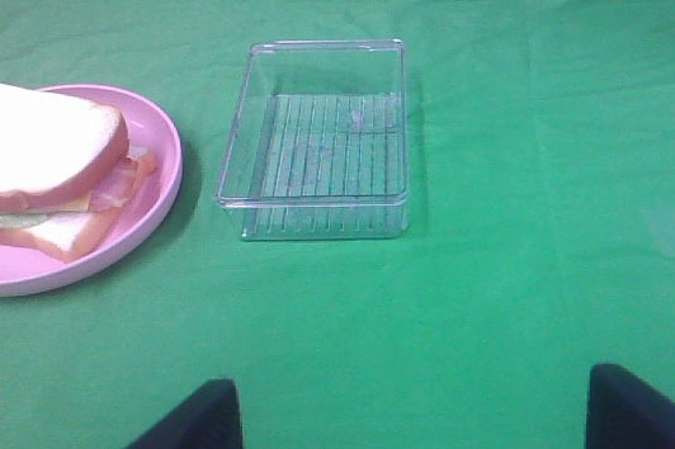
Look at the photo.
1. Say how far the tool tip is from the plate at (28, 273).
The gap is 40.5 centimeters.
